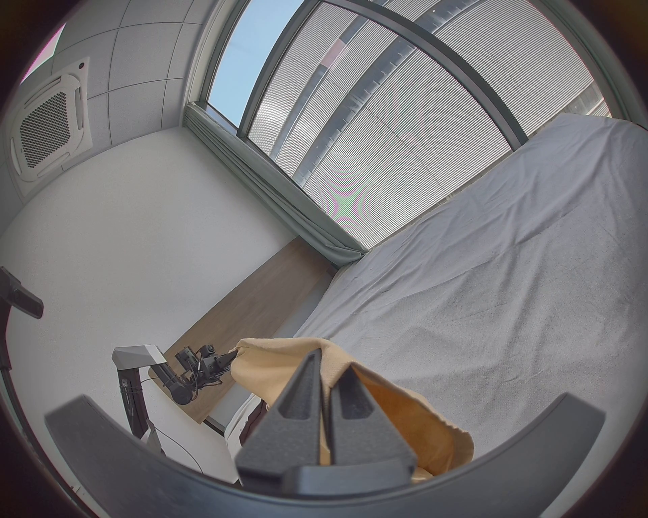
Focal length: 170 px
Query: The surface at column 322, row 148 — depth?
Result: It's about 116.1 centimetres away.
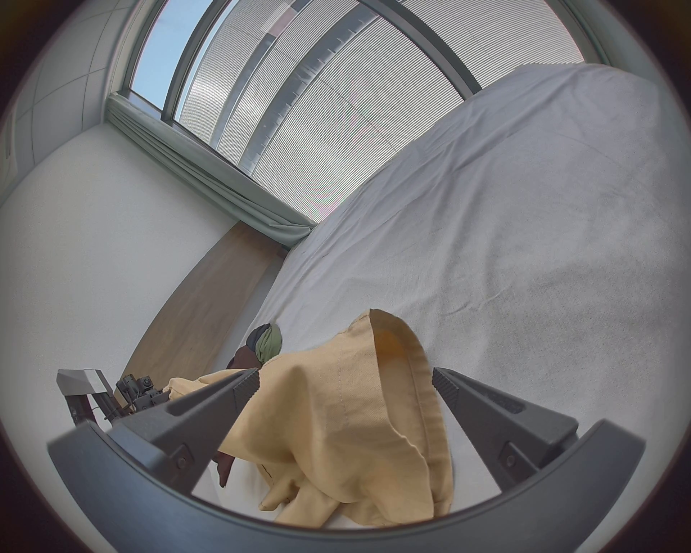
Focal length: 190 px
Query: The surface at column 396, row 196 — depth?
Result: It's about 49.9 centimetres away.
